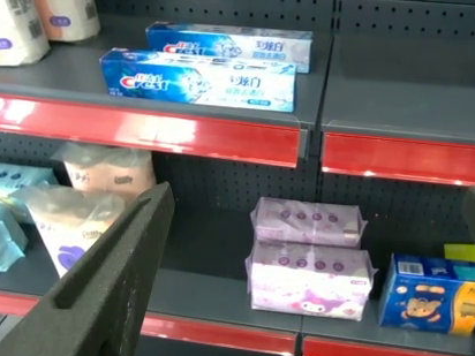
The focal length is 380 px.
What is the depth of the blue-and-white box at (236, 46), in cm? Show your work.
Actual size ≈ 19.6 cm
Edge pixels: (149, 41), (310, 52)
Size in pixels = √((310 − 149)² + (52 − 41)²) = 161 px
Depth = focal length × actual size / size in pixels = 380 × 19.6 / 161 = 46.3 cm
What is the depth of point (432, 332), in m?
0.650
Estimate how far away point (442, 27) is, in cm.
55.2
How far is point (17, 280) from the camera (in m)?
0.699
